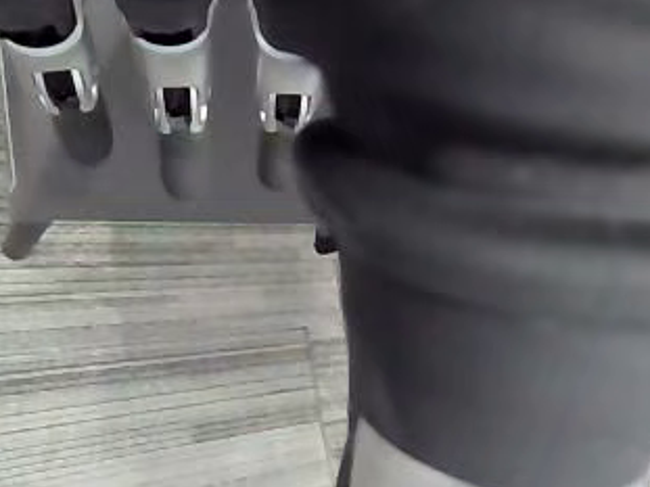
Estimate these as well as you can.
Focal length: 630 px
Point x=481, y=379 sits 65mm from the camera.
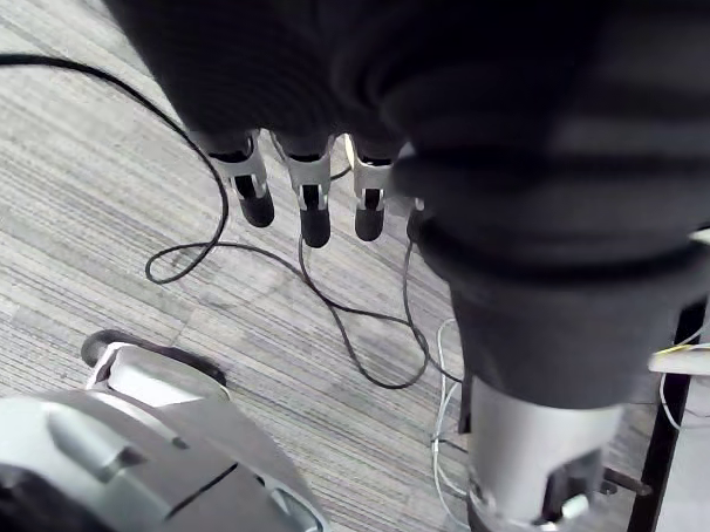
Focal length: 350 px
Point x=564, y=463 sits 90mm from the camera.
